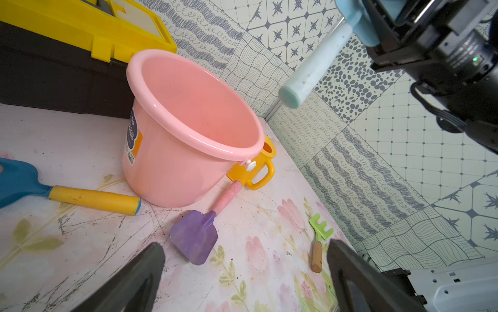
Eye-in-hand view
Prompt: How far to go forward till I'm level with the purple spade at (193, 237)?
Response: approx. 5.6 in

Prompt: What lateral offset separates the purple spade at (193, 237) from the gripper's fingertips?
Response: left by 3.5 in

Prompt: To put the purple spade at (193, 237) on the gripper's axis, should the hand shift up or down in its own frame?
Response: down

